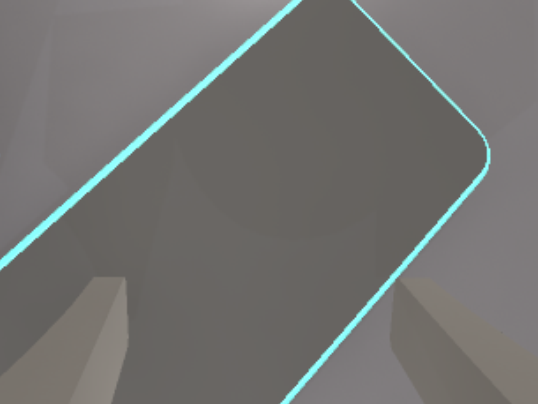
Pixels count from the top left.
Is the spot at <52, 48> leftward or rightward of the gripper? Compared with the jaws, the spot at <52, 48> is off to the left.
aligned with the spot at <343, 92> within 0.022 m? No
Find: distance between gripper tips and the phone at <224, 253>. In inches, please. The straight-line distance between the gripper tips and the phone at <224, 253> is 0.8 in.
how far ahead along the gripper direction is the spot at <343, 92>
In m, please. The spot at <343, 92> lies ahead of the gripper tips, along the gripper axis, by 0.042 m.
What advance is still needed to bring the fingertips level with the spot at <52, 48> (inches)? The approach-axis offset between the TCP and the spot at <52, 48> is 1.5 in.
